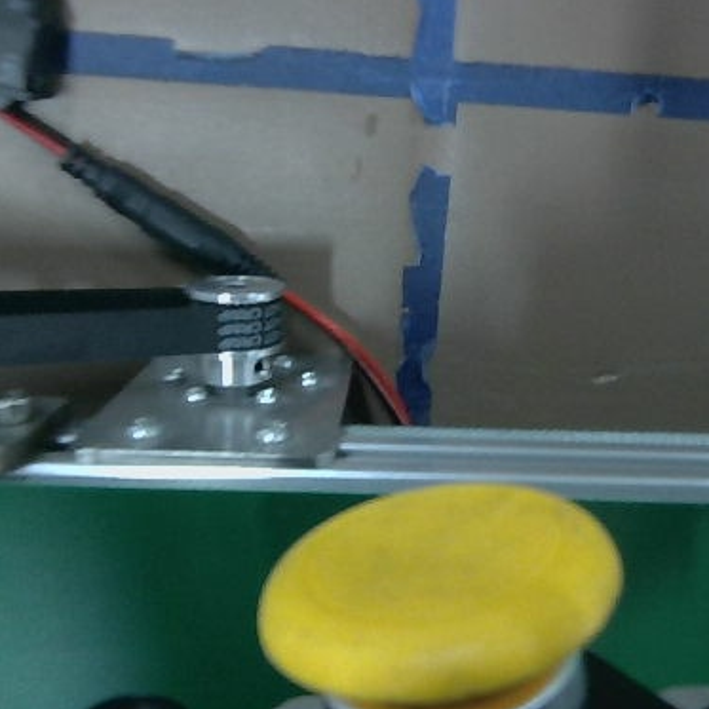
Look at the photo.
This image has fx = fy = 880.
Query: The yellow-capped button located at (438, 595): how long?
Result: 5.2 centimeters.
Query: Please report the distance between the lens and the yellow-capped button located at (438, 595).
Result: 11.8 centimeters.
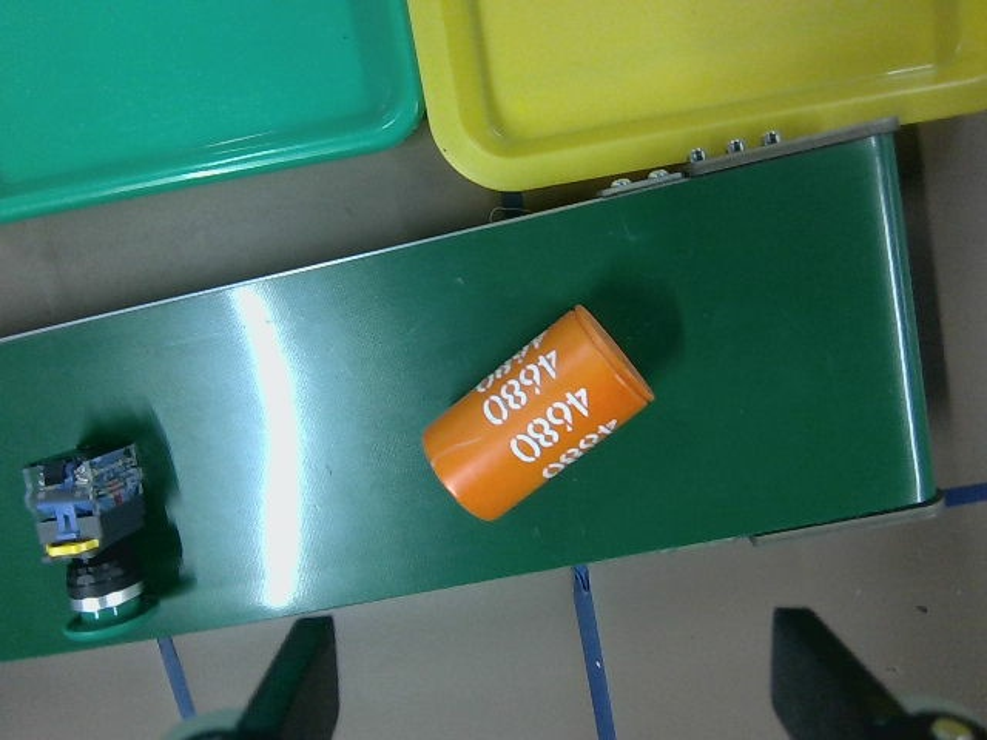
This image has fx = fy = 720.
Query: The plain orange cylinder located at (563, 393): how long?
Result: 8.2 centimeters.
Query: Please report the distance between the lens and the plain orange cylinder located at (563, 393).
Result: 25.2 centimeters.
